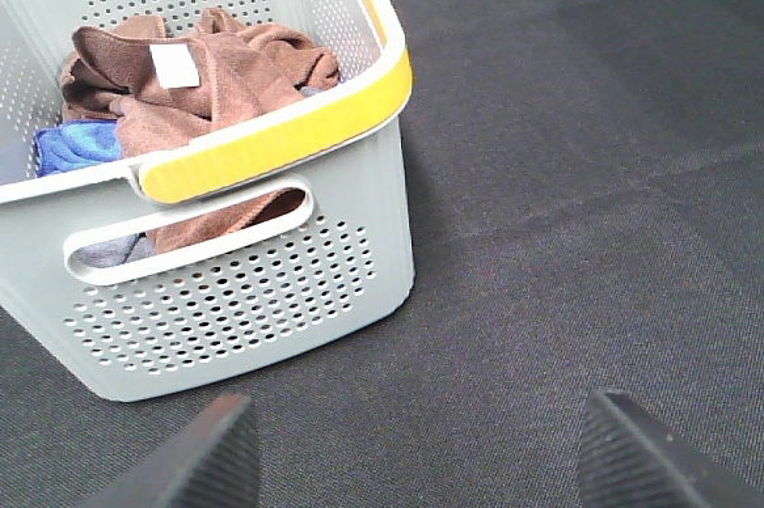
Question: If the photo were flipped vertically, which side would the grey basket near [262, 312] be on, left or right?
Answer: left

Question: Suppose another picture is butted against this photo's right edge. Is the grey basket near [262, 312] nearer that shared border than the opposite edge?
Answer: no

